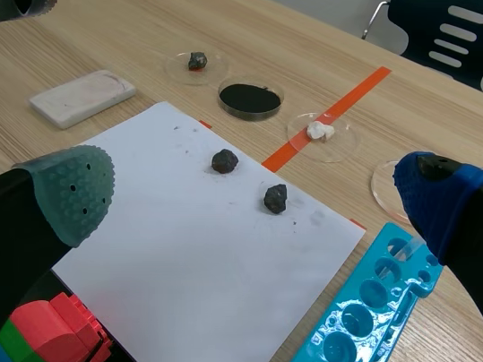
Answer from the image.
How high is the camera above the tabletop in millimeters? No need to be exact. approx. 293 mm
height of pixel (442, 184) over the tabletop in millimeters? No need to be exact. approx. 228 mm
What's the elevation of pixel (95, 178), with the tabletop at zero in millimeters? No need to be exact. approx. 213 mm
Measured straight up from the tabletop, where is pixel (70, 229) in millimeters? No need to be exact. approx. 208 mm
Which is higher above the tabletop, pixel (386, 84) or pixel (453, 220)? pixel (453, 220)
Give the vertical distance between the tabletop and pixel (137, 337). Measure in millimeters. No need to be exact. approx. 0 mm
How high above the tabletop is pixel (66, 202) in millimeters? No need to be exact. approx. 216 mm
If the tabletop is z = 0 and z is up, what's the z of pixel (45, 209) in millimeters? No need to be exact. approx. 219 mm
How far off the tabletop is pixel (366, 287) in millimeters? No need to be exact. approx. 70 mm
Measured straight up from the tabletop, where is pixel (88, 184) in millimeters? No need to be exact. approx. 213 mm
